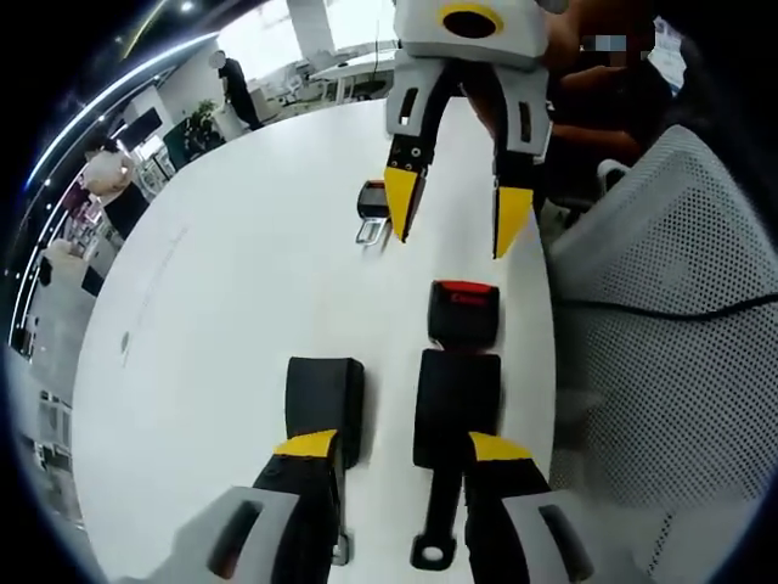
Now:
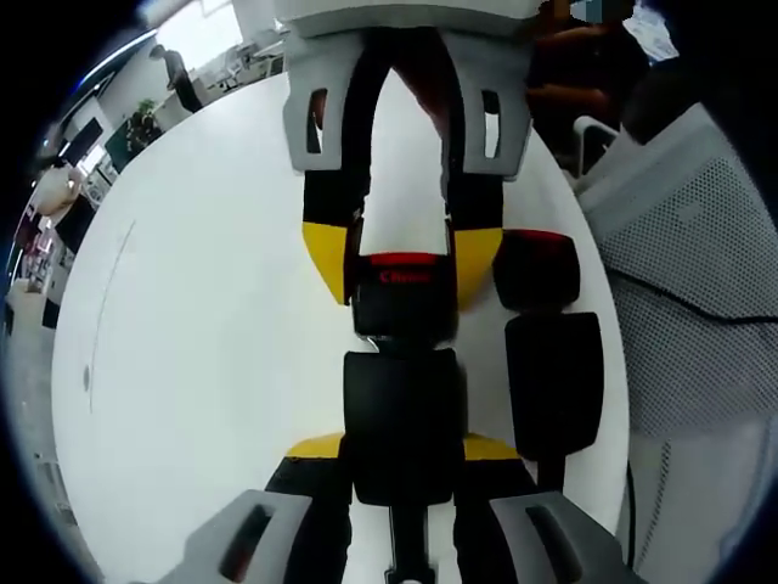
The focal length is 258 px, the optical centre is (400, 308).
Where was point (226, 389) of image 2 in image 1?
[231, 370]
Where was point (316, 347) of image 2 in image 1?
[293, 351]
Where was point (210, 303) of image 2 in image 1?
[233, 309]
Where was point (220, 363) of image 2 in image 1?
[232, 351]
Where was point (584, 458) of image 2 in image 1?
hidden
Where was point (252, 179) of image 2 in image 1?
[278, 219]
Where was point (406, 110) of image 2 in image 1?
hidden
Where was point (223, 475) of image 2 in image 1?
[213, 428]
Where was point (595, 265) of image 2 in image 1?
[540, 316]
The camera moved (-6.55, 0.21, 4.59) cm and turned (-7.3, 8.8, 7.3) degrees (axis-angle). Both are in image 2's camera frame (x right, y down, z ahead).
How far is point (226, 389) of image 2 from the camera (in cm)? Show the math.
Same point in image 1: (231, 370)
Lens distortion: too large to triangulate
Depth by eye ~ 13.0 cm
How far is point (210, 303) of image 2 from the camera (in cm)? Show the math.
Same point in image 1: (233, 309)
Lens distortion: too large to triangulate
Depth by eye ~ 15.0 cm
